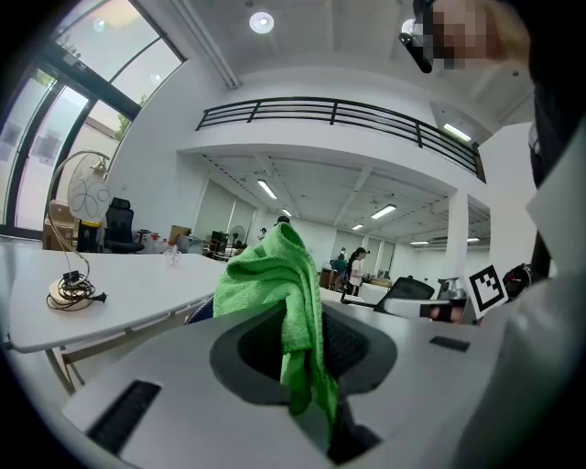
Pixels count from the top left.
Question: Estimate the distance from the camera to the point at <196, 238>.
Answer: About 3.13 metres.

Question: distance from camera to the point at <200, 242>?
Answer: Somewhere near 3.07 metres.

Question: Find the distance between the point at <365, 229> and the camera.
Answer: Its depth is about 5.08 metres.

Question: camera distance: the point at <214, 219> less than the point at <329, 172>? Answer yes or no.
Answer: no

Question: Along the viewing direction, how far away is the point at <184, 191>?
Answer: I'd say 2.85 metres.

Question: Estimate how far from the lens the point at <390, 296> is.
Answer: Maybe 1.05 metres.

